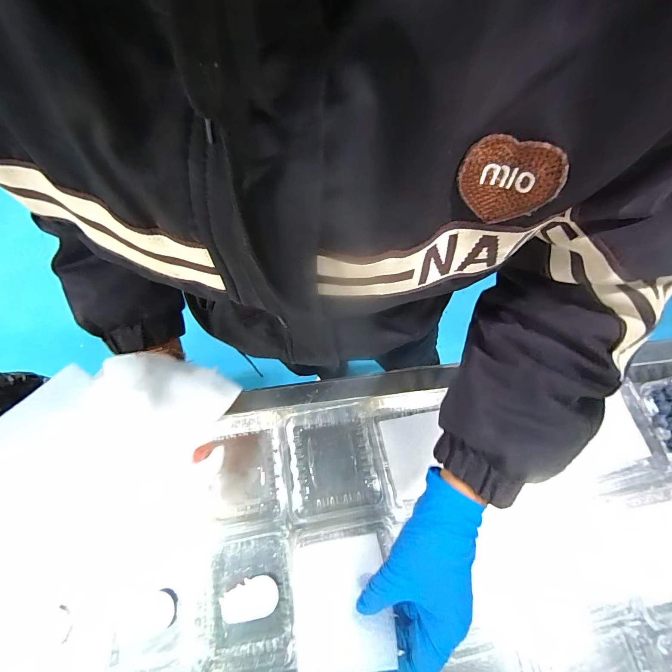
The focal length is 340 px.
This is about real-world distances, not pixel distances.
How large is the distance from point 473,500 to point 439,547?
0.140 feet

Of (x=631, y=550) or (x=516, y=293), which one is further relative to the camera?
(x=631, y=550)

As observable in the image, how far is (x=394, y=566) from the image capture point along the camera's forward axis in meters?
0.262

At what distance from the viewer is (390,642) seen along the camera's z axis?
0.267m

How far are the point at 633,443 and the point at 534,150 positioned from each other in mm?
478

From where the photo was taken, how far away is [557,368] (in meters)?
0.249

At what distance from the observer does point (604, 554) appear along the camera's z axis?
393mm

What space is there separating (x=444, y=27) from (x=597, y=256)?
0.162 metres

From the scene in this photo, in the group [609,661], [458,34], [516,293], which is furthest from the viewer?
[609,661]

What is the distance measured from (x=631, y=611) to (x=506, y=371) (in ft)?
1.117

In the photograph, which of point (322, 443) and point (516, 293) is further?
point (322, 443)

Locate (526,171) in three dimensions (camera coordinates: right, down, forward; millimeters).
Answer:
(80, -69, 143)

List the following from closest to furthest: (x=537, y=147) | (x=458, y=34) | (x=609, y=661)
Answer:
1. (x=458, y=34)
2. (x=537, y=147)
3. (x=609, y=661)

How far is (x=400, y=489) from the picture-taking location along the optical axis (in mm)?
404

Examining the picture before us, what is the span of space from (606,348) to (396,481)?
26.0 cm

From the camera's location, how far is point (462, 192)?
6.08 inches

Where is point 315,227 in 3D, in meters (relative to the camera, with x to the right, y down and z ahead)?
(-0.009, -0.047, 0.150)

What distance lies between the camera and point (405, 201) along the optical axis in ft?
0.475

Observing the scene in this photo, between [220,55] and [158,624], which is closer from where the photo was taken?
[220,55]

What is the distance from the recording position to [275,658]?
35.6 centimetres

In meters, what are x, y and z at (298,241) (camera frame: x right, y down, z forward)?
(-0.017, -0.042, 0.152)

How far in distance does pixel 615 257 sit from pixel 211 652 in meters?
0.516

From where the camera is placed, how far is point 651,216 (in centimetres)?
18.6
